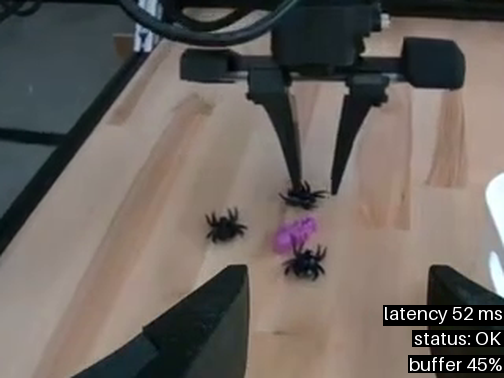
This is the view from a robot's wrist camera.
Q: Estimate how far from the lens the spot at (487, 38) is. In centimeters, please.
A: roughly 52.6 centimetres
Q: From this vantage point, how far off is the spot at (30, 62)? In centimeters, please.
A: roughly 230.8 centimetres
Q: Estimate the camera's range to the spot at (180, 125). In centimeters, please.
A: roughly 45.7 centimetres
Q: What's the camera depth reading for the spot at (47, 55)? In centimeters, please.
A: roughly 233.5 centimetres
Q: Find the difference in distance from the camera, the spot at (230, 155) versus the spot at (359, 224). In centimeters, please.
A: roughly 6.8 centimetres
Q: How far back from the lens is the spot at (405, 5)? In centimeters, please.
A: roughly 56.8 centimetres
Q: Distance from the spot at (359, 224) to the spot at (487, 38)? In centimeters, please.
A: roughly 30.7 centimetres
